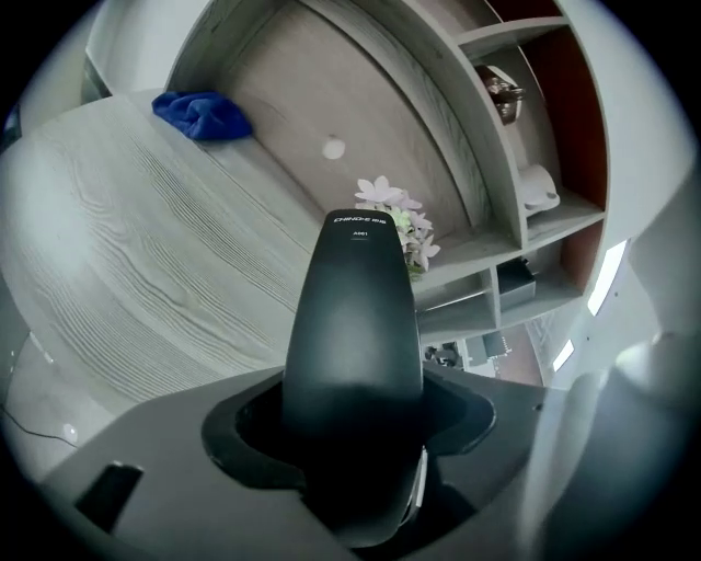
So how far is the black telephone handset at (356, 319) from point (285, 136) in m? Answer: Roughly 0.393 m in a straight line.
Seen from the camera, which is farther off, the black telephone handset at (356, 319) or point (243, 198)? Answer: Point (243, 198) is further away.
Give me the range from the camera to point (467, 364). Report lengths in m. Answer: Approximately 1.991 m.
Give me the range from the camera to point (485, 367). Report lengths in m. Answer: Somewhere near 1.859 m.
what is distance of point (285, 136) to the camera
Report lengths in m. Answer: Roughly 0.264 m.
